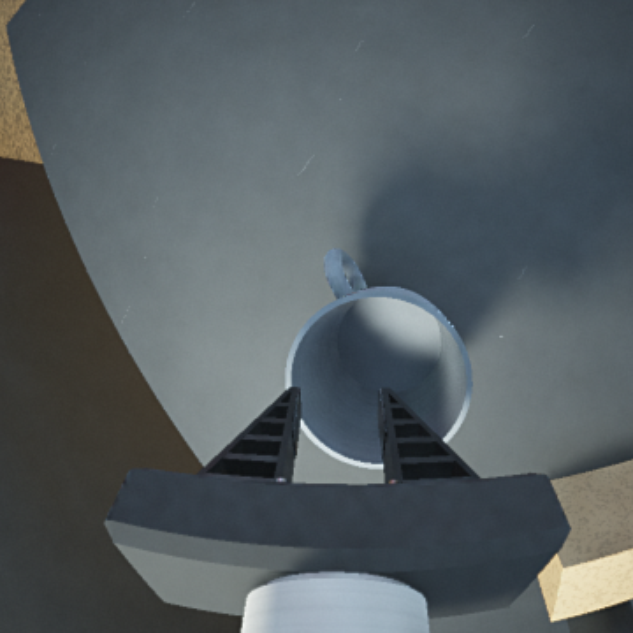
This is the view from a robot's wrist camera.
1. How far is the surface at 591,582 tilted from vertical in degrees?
90°.
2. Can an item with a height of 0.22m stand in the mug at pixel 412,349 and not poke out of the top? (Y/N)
N.
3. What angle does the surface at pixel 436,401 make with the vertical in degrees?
3°.
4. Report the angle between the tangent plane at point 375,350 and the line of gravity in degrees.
90°.
